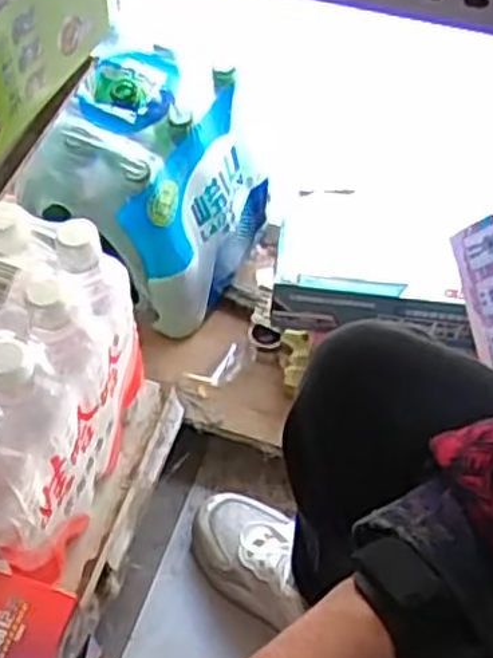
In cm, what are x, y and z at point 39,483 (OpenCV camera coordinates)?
(-14.8, 11.0, 60.2)

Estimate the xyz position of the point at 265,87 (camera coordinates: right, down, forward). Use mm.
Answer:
(17, -225, 803)

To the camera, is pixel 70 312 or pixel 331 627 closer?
pixel 331 627

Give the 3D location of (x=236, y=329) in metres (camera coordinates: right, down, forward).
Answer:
(-0.012, 0.000, 0.973)

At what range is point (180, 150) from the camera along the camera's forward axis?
772 millimetres

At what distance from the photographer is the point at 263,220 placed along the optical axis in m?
1.001

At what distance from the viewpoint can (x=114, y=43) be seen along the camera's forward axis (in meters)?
0.832

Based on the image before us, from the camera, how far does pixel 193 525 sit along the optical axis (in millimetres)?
881

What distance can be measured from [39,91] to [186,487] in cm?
55.7

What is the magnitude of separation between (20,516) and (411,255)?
1.907 ft

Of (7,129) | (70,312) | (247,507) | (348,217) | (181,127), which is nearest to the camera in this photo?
(7,129)

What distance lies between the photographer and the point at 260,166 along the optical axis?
897 mm

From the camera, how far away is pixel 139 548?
2.776ft

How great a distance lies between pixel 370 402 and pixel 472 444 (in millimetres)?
106

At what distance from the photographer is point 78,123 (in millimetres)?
764

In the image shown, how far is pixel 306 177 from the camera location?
0.913m

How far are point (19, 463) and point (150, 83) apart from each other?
39.9 cm

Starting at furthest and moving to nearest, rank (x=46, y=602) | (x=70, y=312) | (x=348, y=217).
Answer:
(x=348, y=217), (x=70, y=312), (x=46, y=602)

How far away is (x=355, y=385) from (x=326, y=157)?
1.505 feet

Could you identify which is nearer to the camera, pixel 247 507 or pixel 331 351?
pixel 331 351

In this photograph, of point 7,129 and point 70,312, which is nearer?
point 7,129

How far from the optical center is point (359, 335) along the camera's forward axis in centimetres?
47.1

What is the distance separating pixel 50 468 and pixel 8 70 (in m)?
0.299
